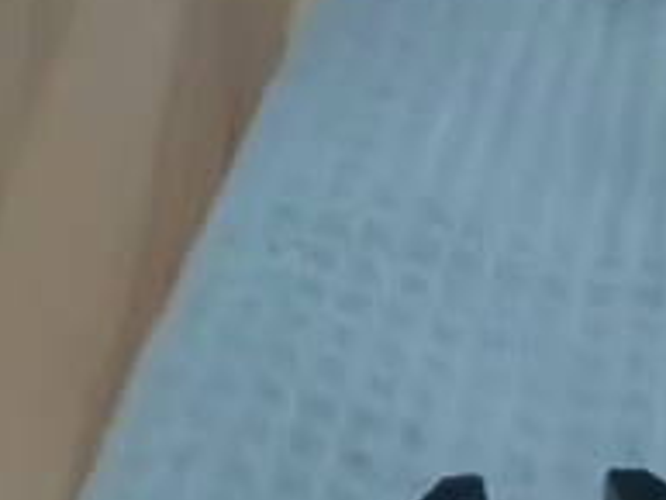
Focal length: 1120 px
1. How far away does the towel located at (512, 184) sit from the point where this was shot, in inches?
8.5in
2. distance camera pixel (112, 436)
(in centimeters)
17.7cm
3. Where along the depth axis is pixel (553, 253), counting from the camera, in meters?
0.203m
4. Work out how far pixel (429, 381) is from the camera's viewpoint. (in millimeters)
184mm
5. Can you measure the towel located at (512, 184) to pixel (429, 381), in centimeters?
5.0cm
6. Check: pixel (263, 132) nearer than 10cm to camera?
No
